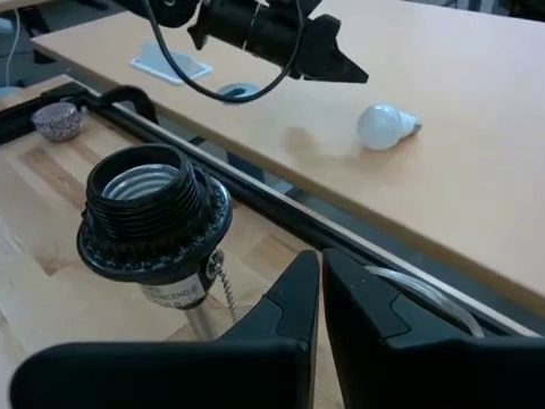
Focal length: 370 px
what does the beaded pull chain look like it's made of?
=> Silver-coloured metal
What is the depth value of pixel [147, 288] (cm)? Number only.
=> 14
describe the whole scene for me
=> A black lamp socket with a pull chain stands on a wood-patterned surface, with a small patterned bowl behind it. A white light bulb lies on its side on a neighbouring tan table, and a black robot arm reaches in from the top. The camera's own black gripper fingers are at the bottom of the frame.
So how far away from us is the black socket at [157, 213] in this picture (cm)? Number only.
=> 12
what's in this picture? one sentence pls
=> Robot grippers at a work area with a black lamp socket in front and a loose white light bulb on the table beyond it.
